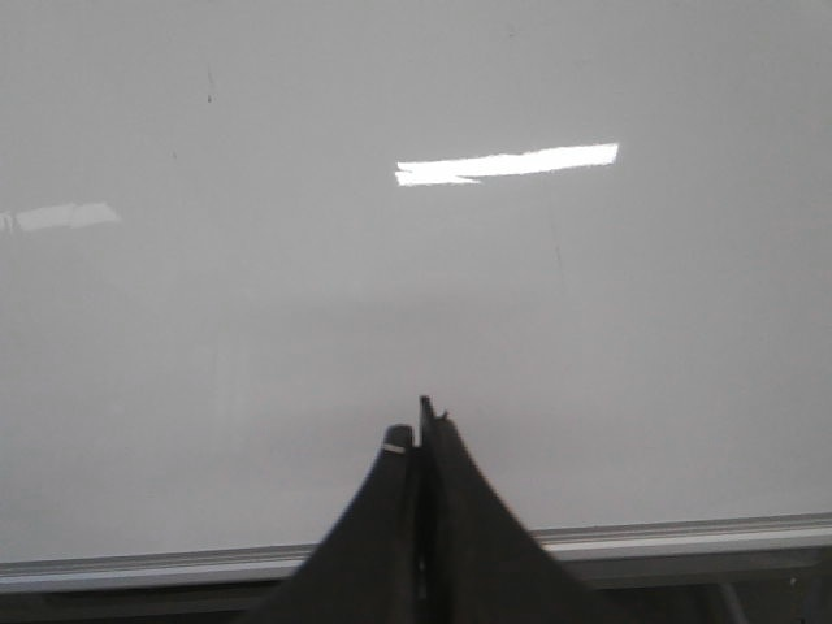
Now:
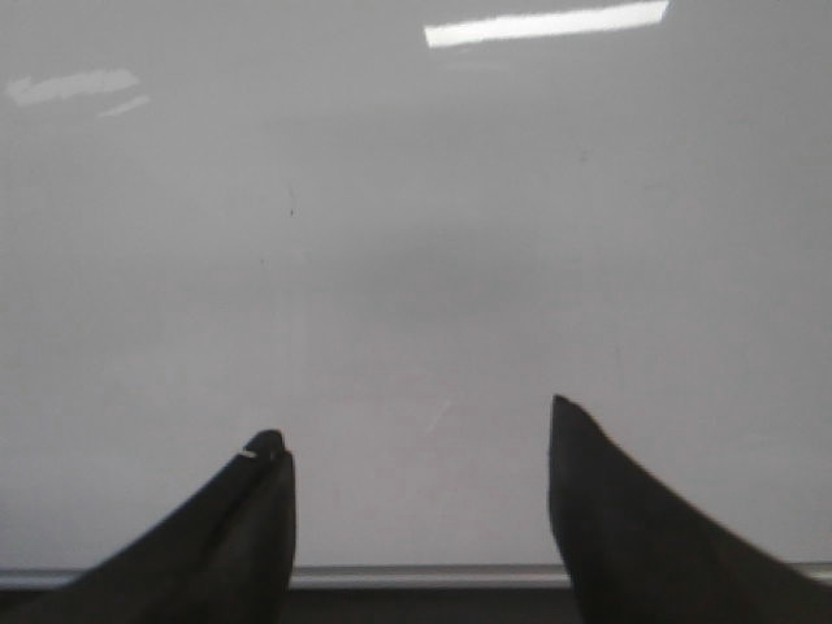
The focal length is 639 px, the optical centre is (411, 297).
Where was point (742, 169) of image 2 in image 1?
[670, 45]
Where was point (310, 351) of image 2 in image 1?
[224, 261]
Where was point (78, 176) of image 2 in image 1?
out of view
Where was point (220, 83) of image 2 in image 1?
out of view
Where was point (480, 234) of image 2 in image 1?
[408, 121]
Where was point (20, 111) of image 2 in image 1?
out of view
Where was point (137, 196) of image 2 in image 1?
[46, 86]
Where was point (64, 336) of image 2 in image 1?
out of view
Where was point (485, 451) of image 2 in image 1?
[420, 380]
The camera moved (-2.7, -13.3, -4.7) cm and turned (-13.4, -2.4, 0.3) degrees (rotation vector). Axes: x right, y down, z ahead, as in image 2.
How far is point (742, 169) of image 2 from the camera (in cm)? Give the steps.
In image 1: (670, 45)
Lens distortion: small
With the camera's turn undone = (670, 45) rotated by (13.4, 2.4, -0.3) degrees = (738, -158)
Shift in y = -158 - 169 = -327 px
Pixels from centre = -158 - 297 = -455 px
Depth = (focal length × move down - pixels from centre × move ahead) / shift = (639 × (-13.3) - (-455) × (-4.7)) / (-327) = (-8498.7 - 2138.5) / (-327) = -10637.2 / (-327) = 32.5 cm
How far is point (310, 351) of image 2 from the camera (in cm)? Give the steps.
In image 1: (224, 261)
Lens distortion: small
With the camera's turn undone = (224, 261) rotated by (13.4, 2.4, -0.3) degrees = (245, 108)
Shift in y = 108 - 351 = -243 px
Pixels from centre = 108 - 297 = -189 px
Depth = (focal length × move down - pixels from centre × move ahead) / shift = (639 × (-13.3) - (-189) × (-4.7)) / (-243) = (-8498.7 - 888.3) / (-243) = -9387 / (-243) = 38.6 cm
